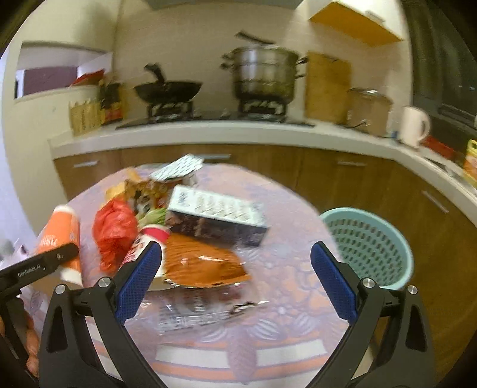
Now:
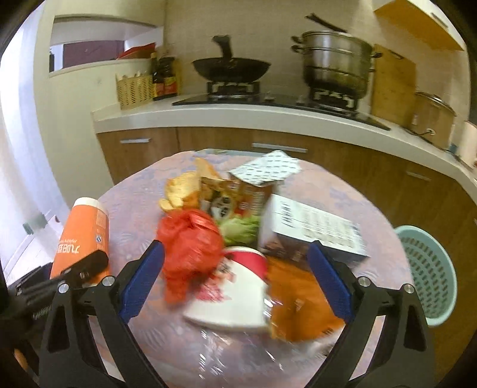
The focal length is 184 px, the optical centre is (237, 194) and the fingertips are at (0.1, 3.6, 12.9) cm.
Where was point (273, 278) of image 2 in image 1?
[171, 244]
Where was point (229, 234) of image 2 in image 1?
[148, 221]
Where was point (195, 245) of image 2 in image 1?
[115, 222]
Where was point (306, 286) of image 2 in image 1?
[195, 247]
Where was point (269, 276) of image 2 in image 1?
[169, 242]
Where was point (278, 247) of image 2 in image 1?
[177, 223]
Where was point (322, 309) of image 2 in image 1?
[209, 263]
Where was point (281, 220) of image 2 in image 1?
[176, 202]
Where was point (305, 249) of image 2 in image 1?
[199, 223]
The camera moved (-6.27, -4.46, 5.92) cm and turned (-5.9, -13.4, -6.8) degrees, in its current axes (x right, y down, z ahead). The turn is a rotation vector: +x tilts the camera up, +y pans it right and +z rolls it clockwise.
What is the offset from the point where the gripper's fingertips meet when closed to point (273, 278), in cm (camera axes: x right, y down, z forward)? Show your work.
Match in image 1: (171, 244)
Lens distortion: too large to triangulate
Depth ≈ 14.2 cm
Right of the camera ≈ 3.0 cm
Down from the camera ≈ 7.1 cm
Offset = (right, down, depth) - fingertips = (3.0, 7.1, 14.2) - (0.1, 3.6, 12.9) = (2.9, 3.5, 1.3) cm
Is that point where the fingertips would close? no
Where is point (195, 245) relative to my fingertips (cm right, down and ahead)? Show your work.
Match in image 1: (115, 222)
Lens distortion: large, but it has little effect on this depth
With the camera's turn undone = (115, 222) rotated by (5.9, 13.4, 6.8) degrees = (169, 190)
Disparity in y = 190 - 245 = -55 px
Pixels from centre = 190 - 194 = -4 px
Depth = (focal length × move down - pixels from centre × move ahead) / disparity = (184 × (-4.46) - (-4) × 5.92) / (-55) = (-820.64 - (-23.68)) / (-55) = -796.96 / (-55) = 14.5 cm
Right of the camera ≈ -3.5 cm
Down from the camera ≈ 4.2 cm
Offset = (right, down, depth) - fingertips = (-3.5, 4.2, 14.5) - (0.1, 3.6, 12.9) = (-3.6, 0.6, 1.6) cm
Is that point where the fingertips would close? maybe
